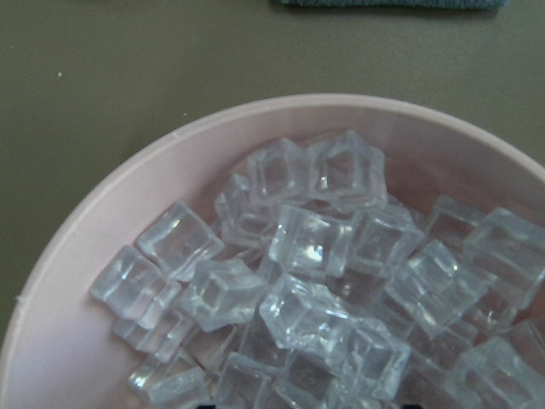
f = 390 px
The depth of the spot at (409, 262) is 14 cm.
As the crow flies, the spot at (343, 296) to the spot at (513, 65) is 16 cm.
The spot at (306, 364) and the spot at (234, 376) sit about 3 cm from each other.
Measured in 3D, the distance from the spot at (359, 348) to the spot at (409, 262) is 4 cm.
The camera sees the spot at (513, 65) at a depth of 21 cm.
